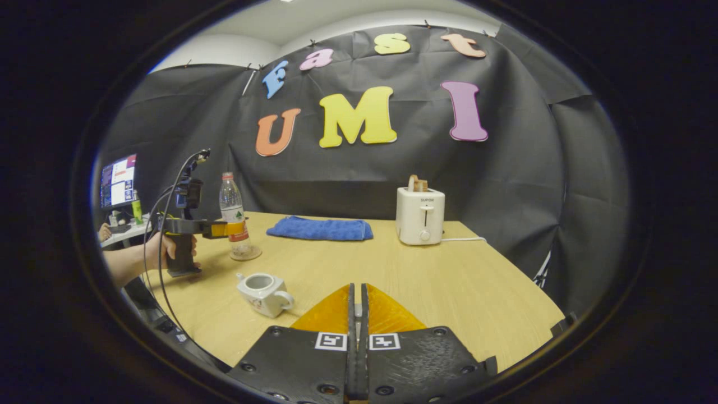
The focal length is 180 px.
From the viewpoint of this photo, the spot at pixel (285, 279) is 11.8 inches away.
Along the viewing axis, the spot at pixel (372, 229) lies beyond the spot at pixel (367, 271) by 11.0 inches.
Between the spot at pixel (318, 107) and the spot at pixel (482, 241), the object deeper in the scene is the spot at pixel (318, 107).
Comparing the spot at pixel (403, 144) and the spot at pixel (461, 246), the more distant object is the spot at pixel (403, 144).
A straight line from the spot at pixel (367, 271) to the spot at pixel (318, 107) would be 33.1 inches long.
